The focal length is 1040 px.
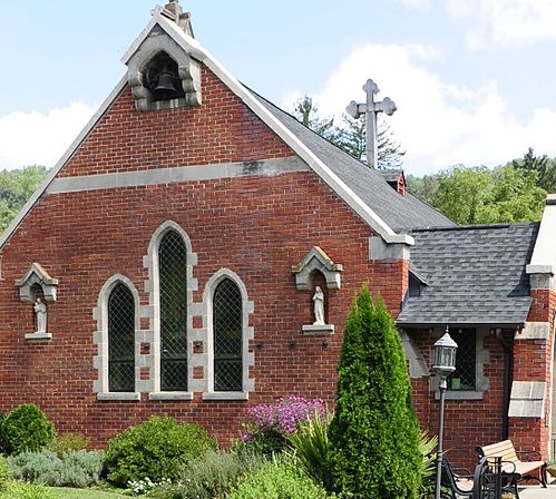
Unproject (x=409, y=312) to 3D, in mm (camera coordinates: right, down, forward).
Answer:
(2367, 1133, 18744)

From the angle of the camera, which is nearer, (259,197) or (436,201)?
(259,197)

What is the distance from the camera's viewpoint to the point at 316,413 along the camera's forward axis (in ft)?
56.0

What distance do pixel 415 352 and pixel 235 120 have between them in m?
5.80

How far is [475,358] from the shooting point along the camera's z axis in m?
18.8

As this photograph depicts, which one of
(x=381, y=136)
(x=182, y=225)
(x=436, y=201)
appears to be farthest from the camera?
(x=381, y=136)

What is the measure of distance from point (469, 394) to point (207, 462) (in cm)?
507

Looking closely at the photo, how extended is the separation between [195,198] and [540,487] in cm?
862

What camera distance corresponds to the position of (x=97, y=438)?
21.5 metres

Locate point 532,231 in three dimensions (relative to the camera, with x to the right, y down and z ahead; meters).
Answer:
(4.88, -0.35, 19.89)

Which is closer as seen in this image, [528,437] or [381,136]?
[528,437]

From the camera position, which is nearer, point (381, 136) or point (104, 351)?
point (104, 351)

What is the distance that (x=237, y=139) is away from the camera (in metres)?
20.6

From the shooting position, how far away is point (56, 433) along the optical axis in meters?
21.6

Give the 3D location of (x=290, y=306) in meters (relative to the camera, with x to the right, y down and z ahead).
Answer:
(0.23, 1.09, 19.82)

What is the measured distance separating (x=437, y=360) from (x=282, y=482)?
3.01 meters

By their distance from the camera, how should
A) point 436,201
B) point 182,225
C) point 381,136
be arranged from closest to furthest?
1. point 182,225
2. point 436,201
3. point 381,136

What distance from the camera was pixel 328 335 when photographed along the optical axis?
63.4ft

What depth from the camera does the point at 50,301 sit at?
2212cm

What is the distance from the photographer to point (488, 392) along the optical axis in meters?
18.6

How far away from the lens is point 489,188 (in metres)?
51.1

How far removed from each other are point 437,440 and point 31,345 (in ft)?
30.6

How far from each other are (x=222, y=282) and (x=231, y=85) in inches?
154
